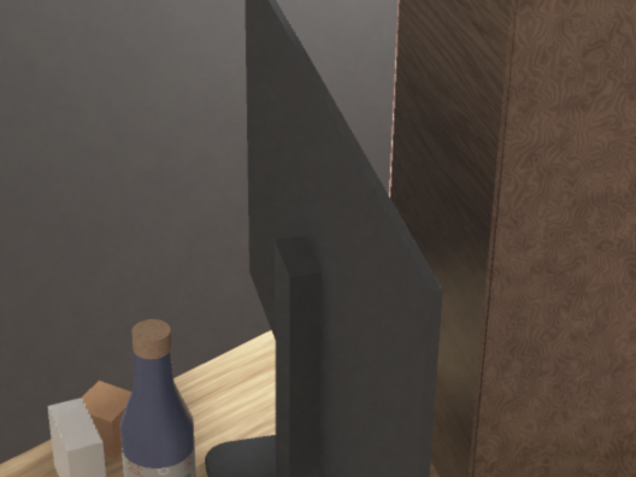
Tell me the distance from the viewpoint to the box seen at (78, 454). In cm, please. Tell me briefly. Roughly 122.9 cm.
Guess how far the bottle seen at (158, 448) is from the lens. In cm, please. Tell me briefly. The camera is 112.9 cm from the bottle seen at (158, 448).
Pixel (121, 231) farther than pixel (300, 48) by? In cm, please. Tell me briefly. The gap is 59.3 cm.
